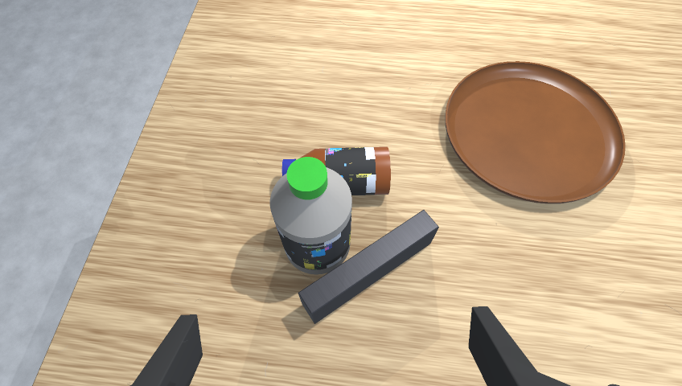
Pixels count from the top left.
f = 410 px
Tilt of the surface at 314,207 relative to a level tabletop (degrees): 52°
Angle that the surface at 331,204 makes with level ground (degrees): 52°
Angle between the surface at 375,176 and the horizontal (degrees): 44°
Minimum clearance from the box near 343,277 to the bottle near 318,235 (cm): 1 cm
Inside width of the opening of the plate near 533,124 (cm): 20 cm
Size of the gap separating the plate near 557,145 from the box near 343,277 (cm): 9 cm
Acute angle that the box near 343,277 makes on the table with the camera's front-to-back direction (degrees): 56°
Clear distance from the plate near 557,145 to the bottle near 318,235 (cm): 15 cm
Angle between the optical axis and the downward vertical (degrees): 28°
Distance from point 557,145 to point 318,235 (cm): 32 cm
